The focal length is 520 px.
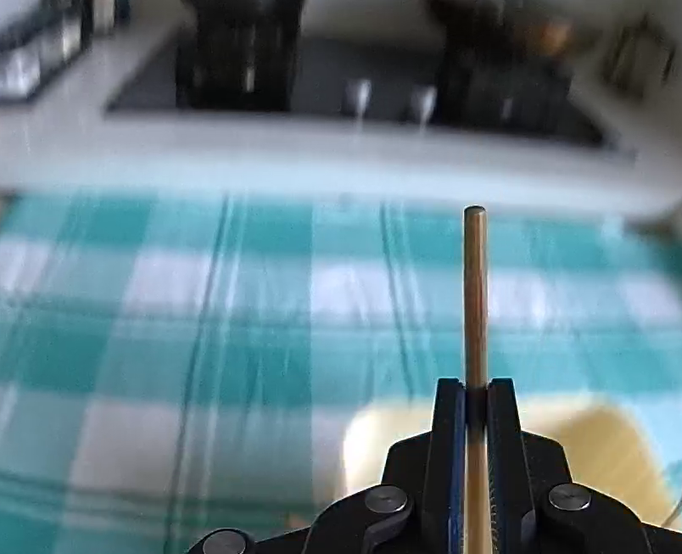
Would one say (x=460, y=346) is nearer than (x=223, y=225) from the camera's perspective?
Yes

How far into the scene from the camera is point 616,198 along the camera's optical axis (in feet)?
2.025

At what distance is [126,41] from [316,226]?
57.9 cm

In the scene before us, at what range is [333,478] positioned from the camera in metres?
0.346

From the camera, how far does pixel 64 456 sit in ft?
1.079

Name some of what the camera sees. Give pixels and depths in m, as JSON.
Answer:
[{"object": "checked cloth", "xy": [136, 344], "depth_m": 0.416}]

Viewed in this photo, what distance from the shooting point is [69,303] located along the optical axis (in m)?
0.440

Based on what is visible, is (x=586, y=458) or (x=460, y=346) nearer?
(x=586, y=458)

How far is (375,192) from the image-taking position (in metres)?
0.593

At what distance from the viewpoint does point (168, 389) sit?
1.273ft

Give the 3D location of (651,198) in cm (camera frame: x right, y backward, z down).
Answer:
(42.0, -61.9, -10.8)

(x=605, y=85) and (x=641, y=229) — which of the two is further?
(x=605, y=85)

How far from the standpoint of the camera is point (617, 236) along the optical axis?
0.617m

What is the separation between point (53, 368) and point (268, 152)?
0.321 metres

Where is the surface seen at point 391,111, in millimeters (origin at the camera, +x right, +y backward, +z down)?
(63, -686, -224)

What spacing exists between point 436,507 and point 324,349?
0.359 m

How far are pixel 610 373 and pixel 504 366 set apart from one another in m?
0.107

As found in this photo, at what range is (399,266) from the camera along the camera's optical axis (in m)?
0.525
